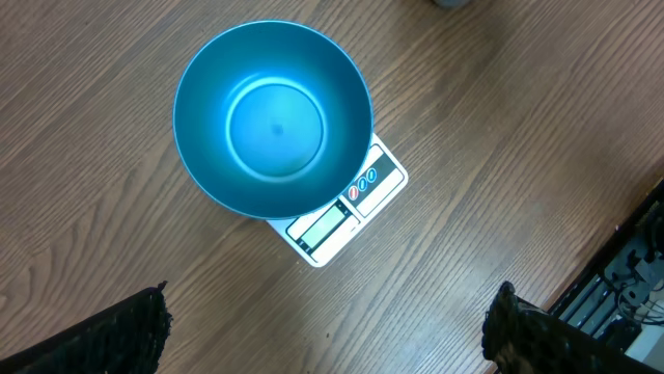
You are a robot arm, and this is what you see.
Tell me how far into the scene the blue bowl near (x=272, y=119) sits, measured from the camera. Measure in cm. Roughly is fine. Write numbers in words.
Thirty-four centimetres.
distance the blue bowl near (x=272, y=119) and the white scale near (x=348, y=203)
Measure in cm. Roughly is fine. Write numbers in words.
Twelve centimetres.
What is the distance between the camera and the white scale near (x=348, y=203) in cm? Roughly is fine. Write numbers in words.
Thirty-eight centimetres.
How far is the spot at (x=463, y=182) to the spot at (x=432, y=158) in cm? Roughly is fine. Write numbers in words.
Five centimetres.
How far is the spot at (x=443, y=124) from me, looking through this camera in cm? Roughly is fine. Write numbers in words.
Forty-one centimetres.
The spot at (x=463, y=182) or the spot at (x=503, y=338): which one is farther away from the camera?
The spot at (x=463, y=182).
